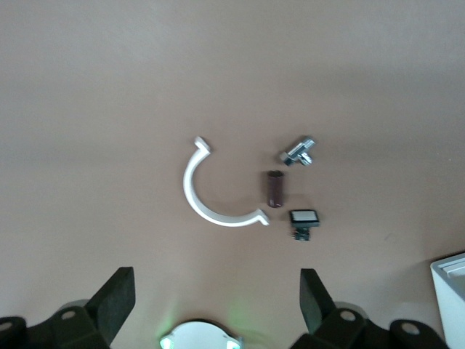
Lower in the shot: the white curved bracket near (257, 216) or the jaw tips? In the shot, the jaw tips appear lower than the white curved bracket near (257, 216).
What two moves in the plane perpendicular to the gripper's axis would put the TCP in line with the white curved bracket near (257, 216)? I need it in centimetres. Move 5.2 cm right and 4.0 cm down.
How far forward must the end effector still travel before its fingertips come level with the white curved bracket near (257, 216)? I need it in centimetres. The white curved bracket near (257, 216): 35.2 cm.
